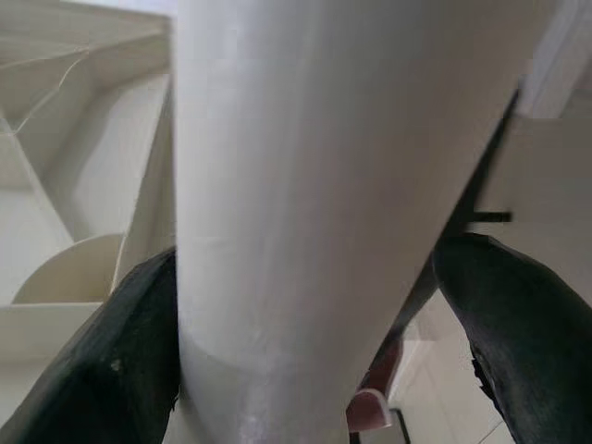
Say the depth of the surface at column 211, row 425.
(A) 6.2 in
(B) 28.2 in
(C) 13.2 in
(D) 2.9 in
(D)
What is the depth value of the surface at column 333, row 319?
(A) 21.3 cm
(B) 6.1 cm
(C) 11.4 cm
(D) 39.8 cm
(B)
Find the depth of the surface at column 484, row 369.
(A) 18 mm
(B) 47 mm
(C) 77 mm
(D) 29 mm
(C)
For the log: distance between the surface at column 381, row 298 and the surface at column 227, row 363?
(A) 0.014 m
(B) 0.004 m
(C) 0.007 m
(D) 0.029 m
(D)
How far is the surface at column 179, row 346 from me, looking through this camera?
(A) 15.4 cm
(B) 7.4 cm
(B)
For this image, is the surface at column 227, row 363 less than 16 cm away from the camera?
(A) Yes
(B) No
(A)
